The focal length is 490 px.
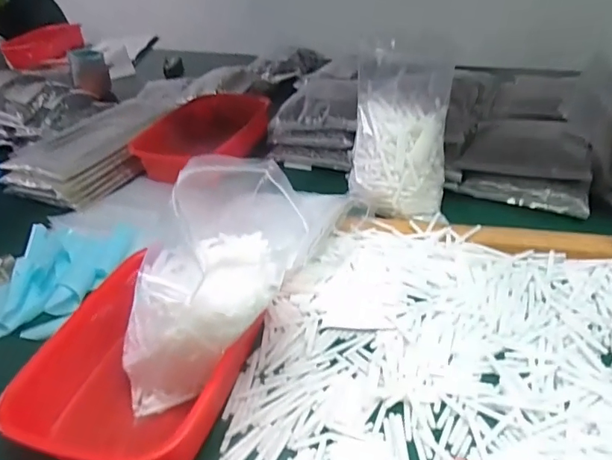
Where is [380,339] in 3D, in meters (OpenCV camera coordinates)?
(0.085, 0.126, 0.558)

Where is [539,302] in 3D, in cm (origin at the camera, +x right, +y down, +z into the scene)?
(27.2, 8.5, 56.6)

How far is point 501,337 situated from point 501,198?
275 mm

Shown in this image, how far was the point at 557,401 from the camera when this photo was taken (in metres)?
0.468

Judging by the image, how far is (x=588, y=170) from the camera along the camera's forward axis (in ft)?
2.261

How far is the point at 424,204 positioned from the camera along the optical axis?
0.704 metres

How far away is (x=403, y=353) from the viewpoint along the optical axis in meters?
0.536

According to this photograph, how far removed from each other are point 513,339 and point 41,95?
105.3 centimetres

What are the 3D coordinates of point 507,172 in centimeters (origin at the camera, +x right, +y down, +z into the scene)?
(30.7, -8.8, 73.7)

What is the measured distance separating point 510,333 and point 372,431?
19.2cm

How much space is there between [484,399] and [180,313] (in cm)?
30.7

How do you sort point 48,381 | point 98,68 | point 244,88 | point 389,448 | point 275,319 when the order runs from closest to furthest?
point 389,448, point 48,381, point 275,319, point 244,88, point 98,68

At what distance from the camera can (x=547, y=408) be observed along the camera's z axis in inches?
18.00

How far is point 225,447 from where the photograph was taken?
47.4 cm

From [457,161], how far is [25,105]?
908mm

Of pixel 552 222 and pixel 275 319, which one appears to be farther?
pixel 552 222

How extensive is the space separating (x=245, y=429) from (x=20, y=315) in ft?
1.229

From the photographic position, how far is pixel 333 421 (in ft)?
1.577

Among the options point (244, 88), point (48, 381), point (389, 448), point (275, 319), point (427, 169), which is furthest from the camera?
point (244, 88)

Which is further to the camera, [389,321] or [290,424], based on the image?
[389,321]

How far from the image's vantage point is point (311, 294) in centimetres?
62.1

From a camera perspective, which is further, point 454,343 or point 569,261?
point 569,261

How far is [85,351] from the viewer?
1.813 ft
